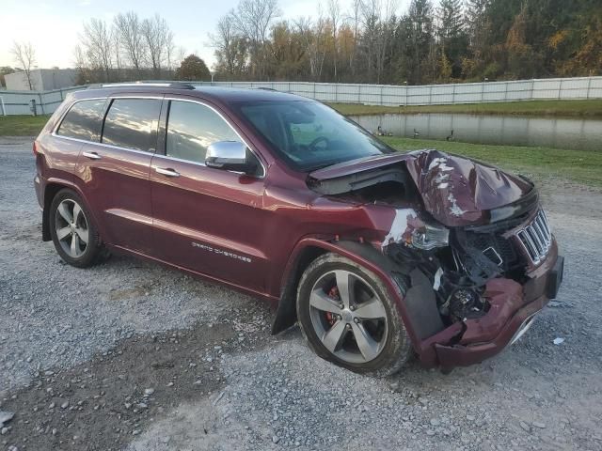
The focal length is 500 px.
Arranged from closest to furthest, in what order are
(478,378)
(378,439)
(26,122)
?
(378,439)
(478,378)
(26,122)

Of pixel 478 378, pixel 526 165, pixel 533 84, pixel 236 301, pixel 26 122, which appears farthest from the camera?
pixel 533 84

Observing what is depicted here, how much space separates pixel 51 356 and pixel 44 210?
2402 millimetres

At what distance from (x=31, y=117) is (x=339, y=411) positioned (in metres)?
30.9

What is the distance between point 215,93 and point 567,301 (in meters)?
3.52

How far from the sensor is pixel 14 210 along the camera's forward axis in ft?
25.4

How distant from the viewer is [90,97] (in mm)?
5105

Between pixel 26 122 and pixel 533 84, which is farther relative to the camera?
pixel 533 84

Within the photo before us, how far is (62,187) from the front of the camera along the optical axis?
5.21m

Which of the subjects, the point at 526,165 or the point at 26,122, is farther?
the point at 26,122

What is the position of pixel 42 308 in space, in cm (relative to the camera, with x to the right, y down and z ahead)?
(-224, 72, 432)

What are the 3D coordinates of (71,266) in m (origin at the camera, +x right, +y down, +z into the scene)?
(-2.44, 0.44, 5.30)

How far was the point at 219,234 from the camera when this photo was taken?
12.7ft

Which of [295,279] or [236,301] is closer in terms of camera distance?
[295,279]

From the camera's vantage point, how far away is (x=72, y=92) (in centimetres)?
532

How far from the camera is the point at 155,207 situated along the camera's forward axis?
4.28 meters

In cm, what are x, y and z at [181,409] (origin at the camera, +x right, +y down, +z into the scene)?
(-71, 109, 296)

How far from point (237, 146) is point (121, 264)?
2.51 metres

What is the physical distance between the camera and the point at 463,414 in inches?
114

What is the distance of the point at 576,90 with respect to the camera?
168 feet

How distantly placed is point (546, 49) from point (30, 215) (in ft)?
240

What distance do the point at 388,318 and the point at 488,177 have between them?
1.29 m

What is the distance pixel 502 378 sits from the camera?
324 cm
